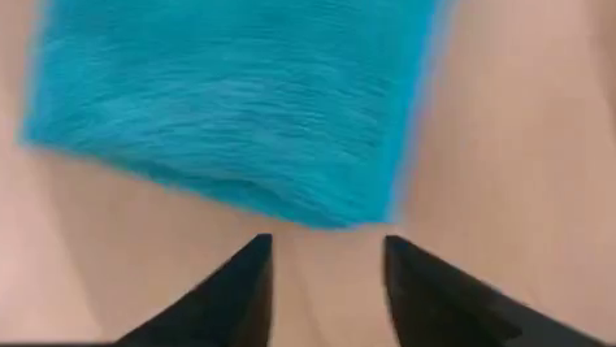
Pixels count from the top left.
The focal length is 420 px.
**Find the distance between the surface at column 326, row 157 and the camera. Give it in inches. Roughly is fine. Leave out the unit.**
6

**Compute the depth of the surface at column 552, row 183 in camera coordinates. Give it in inches. Roughly is fine. Leave out the unit.**
7

**How far does the camera sit from the surface at column 360, row 63 (inches)? Roughly is fine. Leave out the unit.**
6

**Please verify whether the lens is less than 10 in from the surface at column 528, row 268. (Y/N)**
Y.

**What's the length of the vector from the surface at column 552, row 183 to the surface at column 360, row 63 (inches)? Roughly is fine. Leave out the unit.**
4

**What distance separates the surface at column 528, row 268 from the surface at column 231, row 142 (inches)? Roughly is fine. Leave out the unit.**
5

**Please report the distance between the lens and the surface at column 126, row 283. Give it in inches. Roughly is fine. Leave out the unit.**
7

**Given 3.9 in, is the surface at column 231, row 142 nearer the camera than that? (Y/N)**
N.

